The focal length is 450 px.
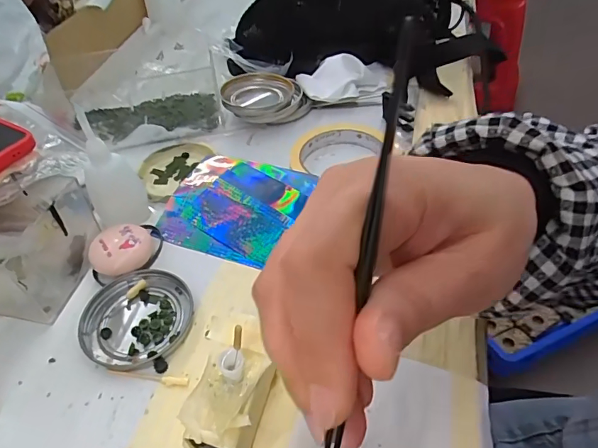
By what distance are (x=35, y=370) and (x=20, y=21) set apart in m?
0.36

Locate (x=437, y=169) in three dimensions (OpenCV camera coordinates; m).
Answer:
(0.044, -0.017, 0.146)

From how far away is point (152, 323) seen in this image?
314mm

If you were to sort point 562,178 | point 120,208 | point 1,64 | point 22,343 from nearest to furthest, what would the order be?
point 562,178 < point 22,343 < point 120,208 < point 1,64

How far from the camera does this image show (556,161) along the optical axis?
192 millimetres

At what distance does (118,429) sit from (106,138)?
0.33m

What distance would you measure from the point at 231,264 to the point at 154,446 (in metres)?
0.14

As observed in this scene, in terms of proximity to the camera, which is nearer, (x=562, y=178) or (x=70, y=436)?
(x=562, y=178)

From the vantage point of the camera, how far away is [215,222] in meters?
0.38

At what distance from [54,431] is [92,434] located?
0.97 inches

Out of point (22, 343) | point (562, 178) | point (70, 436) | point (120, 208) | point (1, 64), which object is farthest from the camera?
point (1, 64)

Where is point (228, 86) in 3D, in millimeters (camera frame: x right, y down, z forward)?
(-82, -157, 510)

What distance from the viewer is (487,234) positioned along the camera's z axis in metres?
0.15

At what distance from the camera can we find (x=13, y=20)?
44.3cm

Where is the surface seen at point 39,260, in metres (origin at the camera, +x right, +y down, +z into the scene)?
(-0.198, 0.028, 0.331)

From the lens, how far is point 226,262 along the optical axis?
0.36 metres

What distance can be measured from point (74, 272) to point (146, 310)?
7.0 centimetres

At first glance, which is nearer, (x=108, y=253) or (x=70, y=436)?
(x=70, y=436)

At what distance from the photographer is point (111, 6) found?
60.3 centimetres

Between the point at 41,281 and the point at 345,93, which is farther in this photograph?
the point at 345,93

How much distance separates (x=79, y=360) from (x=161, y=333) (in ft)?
0.19

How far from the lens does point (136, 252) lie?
1.124ft

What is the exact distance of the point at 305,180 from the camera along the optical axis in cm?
39.8
